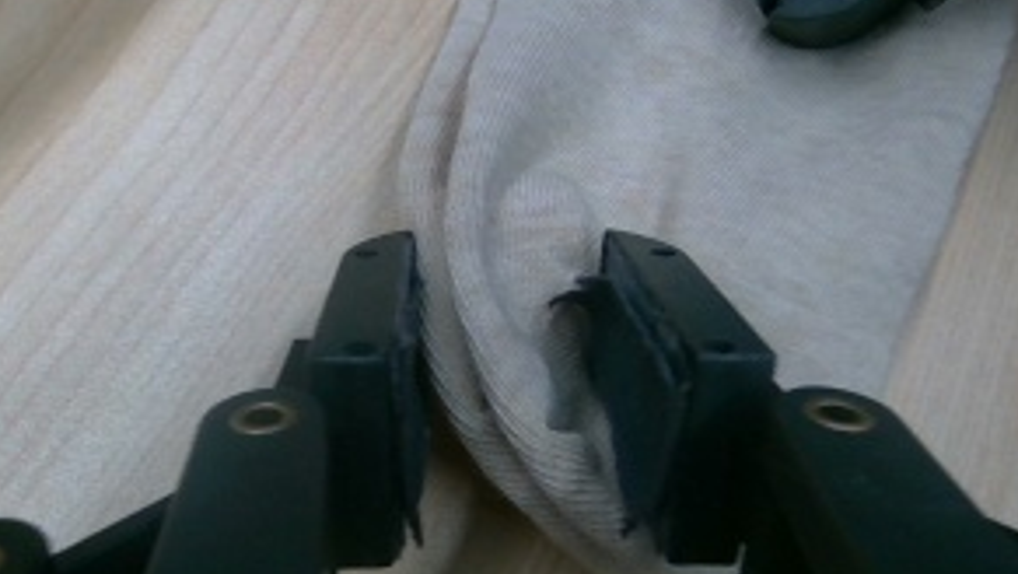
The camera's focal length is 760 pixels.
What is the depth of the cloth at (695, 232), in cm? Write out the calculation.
True size ≈ 7.8 cm
Edge pixels: (412, 129), (908, 311)
Size in the image = √((908 − 412)² + (311 − 129)²) = 528 px
Depth = focal length × true size ÷ size in the image = 760 × 7.8 ÷ 528 = 11.2 cm
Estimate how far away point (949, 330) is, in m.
0.12
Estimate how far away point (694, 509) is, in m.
0.08
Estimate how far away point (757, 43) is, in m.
0.12
